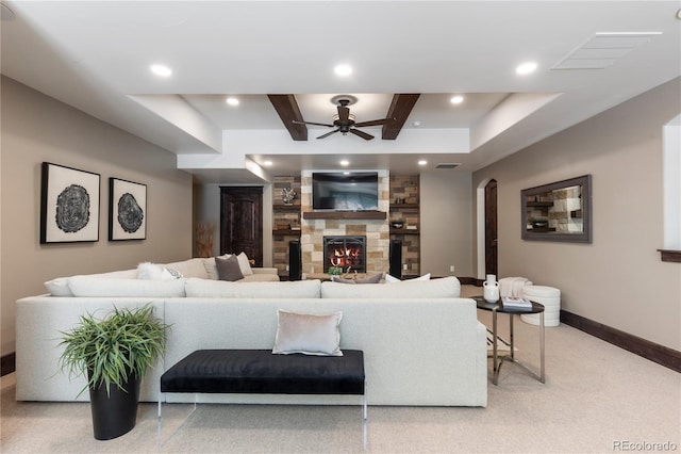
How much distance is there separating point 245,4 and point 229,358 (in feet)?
6.82

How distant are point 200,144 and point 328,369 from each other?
13.4ft

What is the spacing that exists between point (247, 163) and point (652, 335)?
560 cm

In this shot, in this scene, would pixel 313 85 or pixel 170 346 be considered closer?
pixel 170 346

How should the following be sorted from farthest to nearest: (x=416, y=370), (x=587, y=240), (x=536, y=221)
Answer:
(x=536, y=221)
(x=587, y=240)
(x=416, y=370)

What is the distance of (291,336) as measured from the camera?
2.12 metres

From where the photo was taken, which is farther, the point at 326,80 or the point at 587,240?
the point at 587,240

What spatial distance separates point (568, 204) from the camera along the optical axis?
4.21 meters

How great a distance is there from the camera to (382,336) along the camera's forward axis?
226 centimetres

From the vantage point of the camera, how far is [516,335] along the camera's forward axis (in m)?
3.81

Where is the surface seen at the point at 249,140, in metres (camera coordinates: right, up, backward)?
(-1.49, 1.42, -5.46)

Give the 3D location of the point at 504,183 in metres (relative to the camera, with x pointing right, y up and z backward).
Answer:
(2.86, 0.75, -5.81)

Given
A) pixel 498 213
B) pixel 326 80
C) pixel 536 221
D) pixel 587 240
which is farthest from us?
pixel 498 213

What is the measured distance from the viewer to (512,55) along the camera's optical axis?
2.49m

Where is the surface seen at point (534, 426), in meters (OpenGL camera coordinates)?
(1.19, -1.22, -2.04)

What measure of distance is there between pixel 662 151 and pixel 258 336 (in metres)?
3.82

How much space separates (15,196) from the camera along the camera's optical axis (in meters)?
2.88

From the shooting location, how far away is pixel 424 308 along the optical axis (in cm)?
224

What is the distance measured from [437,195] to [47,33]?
6632 mm

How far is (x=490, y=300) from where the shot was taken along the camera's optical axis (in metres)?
2.79

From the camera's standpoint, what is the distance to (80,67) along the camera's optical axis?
2.64m

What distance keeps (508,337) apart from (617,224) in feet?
5.41

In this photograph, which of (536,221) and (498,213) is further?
(498,213)
